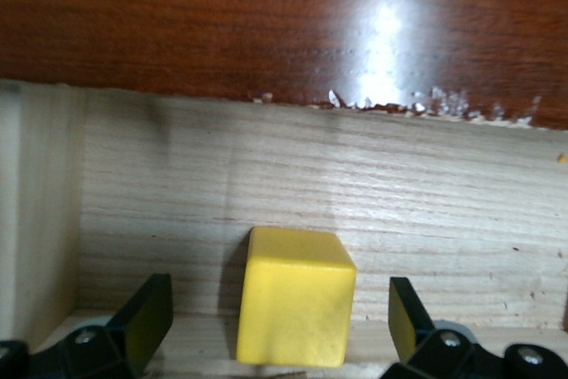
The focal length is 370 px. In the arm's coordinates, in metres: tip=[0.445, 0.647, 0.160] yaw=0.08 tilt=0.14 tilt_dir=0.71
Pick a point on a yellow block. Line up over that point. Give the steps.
Yellow block: at (300, 276)
Where the gripper would land: (283, 282)
Offset right in the picture ≈ 0.007 m
Offset up in the picture ≈ 0.002 m
Picture right, in the arm's axes = (cos(yaw), sin(yaw)) = (cos(0.08), sin(0.08)) = (0.997, 0.080)
Picture up, in the arm's axes = (-sin(yaw), cos(yaw)) = (-0.080, 0.997)
Move = offset right * picture right + offset up * picture up = 0.007 * (0.997, 0.080) + 0.002 * (-0.080, 0.997) = (0.007, 0.003) m
New position = tip + move = (0.445, 0.647) + (0.007, 0.003) = (0.452, 0.650) m
Length of the move = sqrt(0.007^2 + 0.003^2) = 0.008 m
Already lined up (within 0.02 m)? 0.008 < 0.02, so yes
